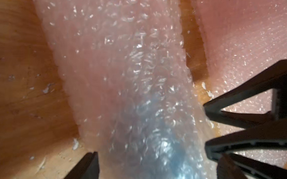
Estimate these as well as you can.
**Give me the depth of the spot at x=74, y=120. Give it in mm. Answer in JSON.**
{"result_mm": 134}

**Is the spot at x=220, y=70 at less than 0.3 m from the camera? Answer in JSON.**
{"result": true}

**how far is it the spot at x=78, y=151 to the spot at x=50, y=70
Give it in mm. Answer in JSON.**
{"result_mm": 60}

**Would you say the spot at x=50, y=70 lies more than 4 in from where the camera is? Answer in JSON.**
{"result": true}

